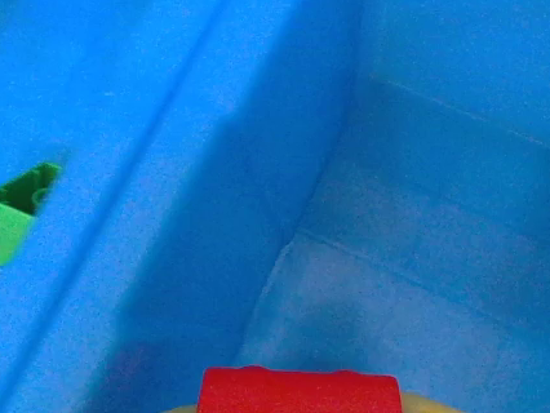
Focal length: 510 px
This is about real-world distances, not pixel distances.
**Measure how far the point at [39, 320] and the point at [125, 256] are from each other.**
0.6 inches

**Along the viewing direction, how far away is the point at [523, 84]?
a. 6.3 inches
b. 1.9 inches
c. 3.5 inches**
a

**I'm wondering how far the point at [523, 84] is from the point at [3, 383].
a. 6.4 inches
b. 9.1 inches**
a

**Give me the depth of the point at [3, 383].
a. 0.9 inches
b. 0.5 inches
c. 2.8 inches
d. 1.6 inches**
c

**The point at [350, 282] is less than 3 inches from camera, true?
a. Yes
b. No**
b

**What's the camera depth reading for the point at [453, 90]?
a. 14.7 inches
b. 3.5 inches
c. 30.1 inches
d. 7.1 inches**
d

